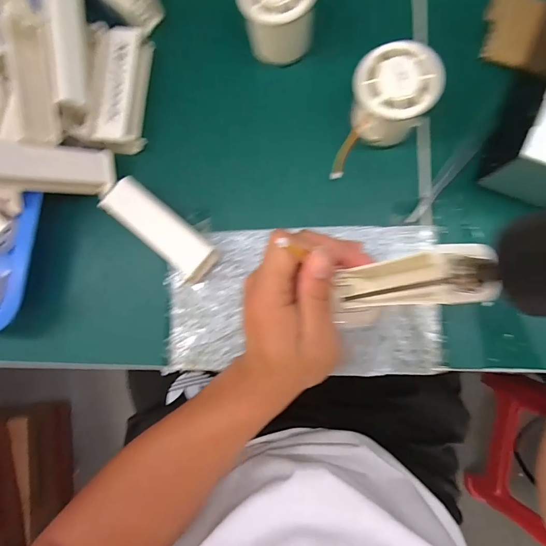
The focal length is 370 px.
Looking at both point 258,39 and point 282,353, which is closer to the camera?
point 282,353

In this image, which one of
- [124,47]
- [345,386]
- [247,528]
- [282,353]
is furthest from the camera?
[345,386]

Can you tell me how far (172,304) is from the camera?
1.076ft

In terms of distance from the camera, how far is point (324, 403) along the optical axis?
636 mm

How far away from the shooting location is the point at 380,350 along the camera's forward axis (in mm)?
307

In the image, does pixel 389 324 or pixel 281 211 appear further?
pixel 281 211

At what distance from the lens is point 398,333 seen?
1.014 feet

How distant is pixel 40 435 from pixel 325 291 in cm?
100.8

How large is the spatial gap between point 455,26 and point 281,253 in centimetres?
28.0

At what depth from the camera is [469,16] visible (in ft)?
1.08

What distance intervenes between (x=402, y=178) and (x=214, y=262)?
0.18m

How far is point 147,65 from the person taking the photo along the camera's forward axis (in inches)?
13.54

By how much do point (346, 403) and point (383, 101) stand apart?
50.3cm

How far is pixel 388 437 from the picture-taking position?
0.61 metres

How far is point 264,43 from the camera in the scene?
32.8 centimetres

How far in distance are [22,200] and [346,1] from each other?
1.109 ft

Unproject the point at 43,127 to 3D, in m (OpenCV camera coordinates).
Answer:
(-0.181, -0.115, 0.295)

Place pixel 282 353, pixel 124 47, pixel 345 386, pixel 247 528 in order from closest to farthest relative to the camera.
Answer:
pixel 282 353, pixel 247 528, pixel 124 47, pixel 345 386

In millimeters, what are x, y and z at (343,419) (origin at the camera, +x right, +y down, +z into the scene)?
(119, 247, 631)

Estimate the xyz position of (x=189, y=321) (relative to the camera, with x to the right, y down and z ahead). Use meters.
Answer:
(-0.073, 0.043, 0.327)

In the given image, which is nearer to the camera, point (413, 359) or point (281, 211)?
point (413, 359)

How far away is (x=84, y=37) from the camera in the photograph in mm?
310

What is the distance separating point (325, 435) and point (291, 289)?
22.6cm
